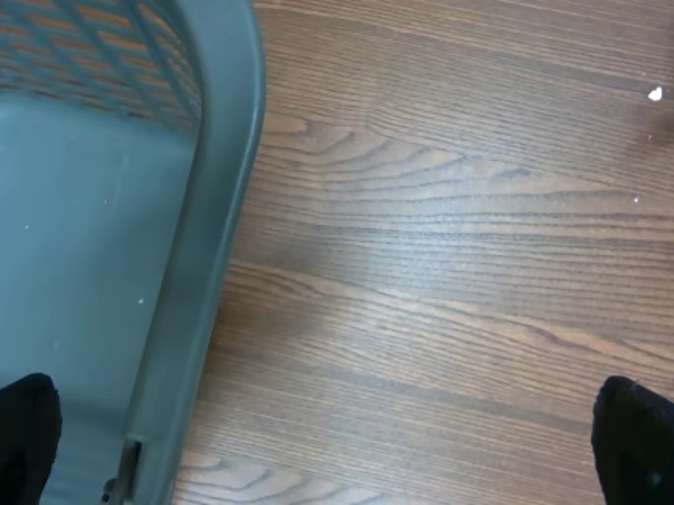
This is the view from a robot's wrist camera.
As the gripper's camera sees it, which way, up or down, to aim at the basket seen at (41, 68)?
Up
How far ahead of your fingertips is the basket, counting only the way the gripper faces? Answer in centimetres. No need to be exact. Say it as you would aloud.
Twenty-seven centimetres
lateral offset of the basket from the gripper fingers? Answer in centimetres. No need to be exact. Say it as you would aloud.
Left eighteen centimetres
